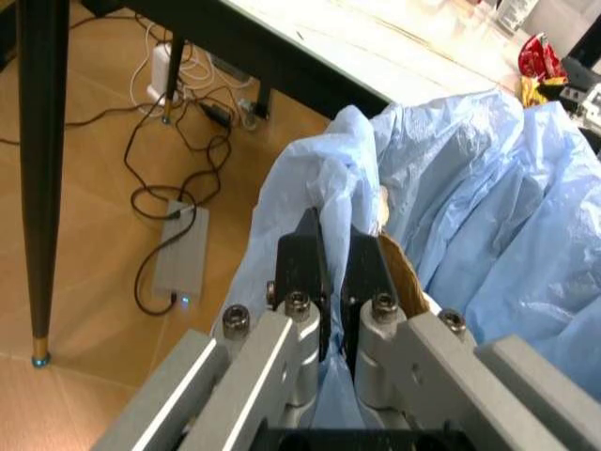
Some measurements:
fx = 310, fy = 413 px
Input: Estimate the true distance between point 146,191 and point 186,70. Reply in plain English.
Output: The distance of point 146,191 from point 186,70 is about 59.5 centimetres.
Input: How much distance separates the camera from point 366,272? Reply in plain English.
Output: Point 366,272 is at a depth of 10.3 centimetres.
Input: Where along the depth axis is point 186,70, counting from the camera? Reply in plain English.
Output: Point 186,70 has a depth from the camera of 142.3 centimetres.
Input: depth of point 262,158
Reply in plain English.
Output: The distance from the camera to point 262,158 is 136.2 centimetres.
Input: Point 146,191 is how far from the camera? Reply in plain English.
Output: Point 146,191 lies at roughly 104.2 centimetres from the camera.
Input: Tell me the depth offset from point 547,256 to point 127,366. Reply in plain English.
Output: The distance from the camera to point 127,366 exceeds that to point 547,256 by 58.6 centimetres.
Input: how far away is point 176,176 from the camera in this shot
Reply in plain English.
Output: The z-distance from the camera to point 176,176 is 112.3 centimetres.
